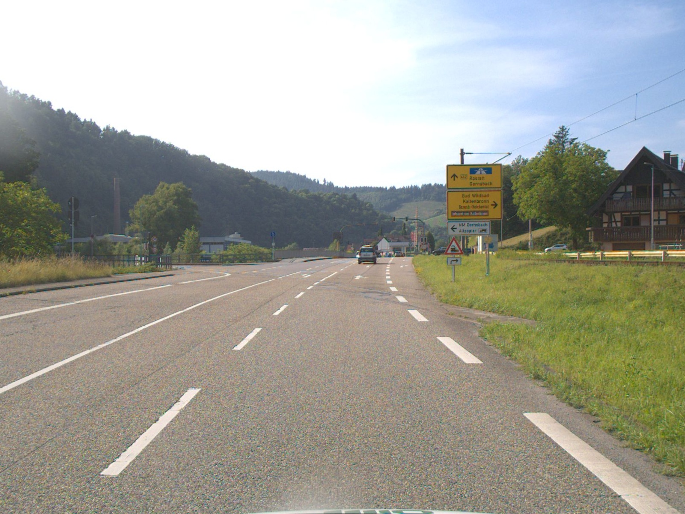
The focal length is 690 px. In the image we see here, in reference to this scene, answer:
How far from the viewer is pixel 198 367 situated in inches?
333

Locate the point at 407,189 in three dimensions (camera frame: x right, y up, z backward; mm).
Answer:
(2761, 2702, -29241)

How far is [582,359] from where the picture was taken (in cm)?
818

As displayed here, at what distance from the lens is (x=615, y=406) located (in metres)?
6.32

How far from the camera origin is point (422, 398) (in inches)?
276

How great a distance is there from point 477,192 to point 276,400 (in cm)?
2334

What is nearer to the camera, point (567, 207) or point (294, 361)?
point (294, 361)

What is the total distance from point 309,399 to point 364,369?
1770 millimetres

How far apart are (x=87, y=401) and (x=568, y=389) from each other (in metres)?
4.91

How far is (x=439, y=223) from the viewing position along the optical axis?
95.3 ft

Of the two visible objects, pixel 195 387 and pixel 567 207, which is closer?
pixel 195 387

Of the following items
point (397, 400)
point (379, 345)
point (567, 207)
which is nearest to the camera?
point (397, 400)

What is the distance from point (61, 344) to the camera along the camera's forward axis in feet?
33.3

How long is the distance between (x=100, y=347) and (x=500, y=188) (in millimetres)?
21751

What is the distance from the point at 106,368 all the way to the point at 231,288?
15496 millimetres

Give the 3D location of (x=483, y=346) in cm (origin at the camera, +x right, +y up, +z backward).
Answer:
(217, -131, -1063)

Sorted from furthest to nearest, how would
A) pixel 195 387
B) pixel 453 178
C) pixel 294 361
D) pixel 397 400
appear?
pixel 453 178 → pixel 294 361 → pixel 195 387 → pixel 397 400

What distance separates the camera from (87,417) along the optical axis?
5913 mm

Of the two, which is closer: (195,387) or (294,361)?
(195,387)

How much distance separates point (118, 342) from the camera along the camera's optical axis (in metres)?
10.5

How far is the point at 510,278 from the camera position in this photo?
23085 mm

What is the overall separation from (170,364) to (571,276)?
49.6 ft

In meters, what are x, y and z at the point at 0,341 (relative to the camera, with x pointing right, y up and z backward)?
(-5.08, -1.19, -10.27)
